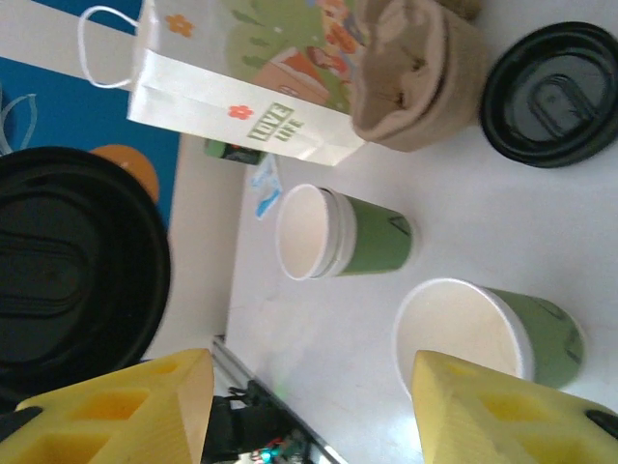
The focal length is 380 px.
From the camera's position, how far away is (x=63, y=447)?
61 millimetres

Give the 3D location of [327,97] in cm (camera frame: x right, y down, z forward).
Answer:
(2.2, -14.6, 41.0)

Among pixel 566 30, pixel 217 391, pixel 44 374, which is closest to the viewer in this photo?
pixel 44 374

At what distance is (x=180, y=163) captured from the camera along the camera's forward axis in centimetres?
79.5

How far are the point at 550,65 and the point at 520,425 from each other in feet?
0.93

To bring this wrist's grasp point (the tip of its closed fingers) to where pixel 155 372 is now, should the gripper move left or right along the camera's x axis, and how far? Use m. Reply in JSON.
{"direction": "left", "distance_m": 0.032}

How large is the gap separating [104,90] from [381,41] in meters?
0.59

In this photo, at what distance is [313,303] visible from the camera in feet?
1.77

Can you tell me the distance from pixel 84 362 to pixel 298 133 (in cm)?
34.5

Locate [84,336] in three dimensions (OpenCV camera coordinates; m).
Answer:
(-0.091, 0.043, 0.154)

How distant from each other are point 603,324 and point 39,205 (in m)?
0.32

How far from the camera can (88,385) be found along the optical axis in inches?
2.82

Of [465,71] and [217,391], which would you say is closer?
[465,71]

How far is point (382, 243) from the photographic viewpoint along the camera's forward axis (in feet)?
1.15

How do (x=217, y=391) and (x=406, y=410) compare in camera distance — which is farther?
(x=217, y=391)

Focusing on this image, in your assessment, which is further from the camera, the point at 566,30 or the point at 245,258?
the point at 245,258

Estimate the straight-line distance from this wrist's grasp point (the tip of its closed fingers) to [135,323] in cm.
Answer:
9.5

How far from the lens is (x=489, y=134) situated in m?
0.28

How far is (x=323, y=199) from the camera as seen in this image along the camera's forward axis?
32.0 centimetres

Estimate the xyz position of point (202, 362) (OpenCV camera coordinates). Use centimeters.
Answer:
(-2.4, 3.0, 8.6)

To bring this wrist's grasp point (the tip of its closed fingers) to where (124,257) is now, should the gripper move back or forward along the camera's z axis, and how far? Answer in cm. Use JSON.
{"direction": "forward", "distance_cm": 6.4}

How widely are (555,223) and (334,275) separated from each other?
0.585 feet

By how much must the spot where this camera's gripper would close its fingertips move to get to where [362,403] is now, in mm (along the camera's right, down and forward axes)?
(62, 164, 341)

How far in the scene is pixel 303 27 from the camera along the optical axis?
429 millimetres

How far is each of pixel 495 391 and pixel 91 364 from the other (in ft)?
0.49

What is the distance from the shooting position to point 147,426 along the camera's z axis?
0.06 meters

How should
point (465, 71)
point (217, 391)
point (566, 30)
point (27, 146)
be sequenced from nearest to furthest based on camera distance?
1. point (566, 30)
2. point (465, 71)
3. point (27, 146)
4. point (217, 391)
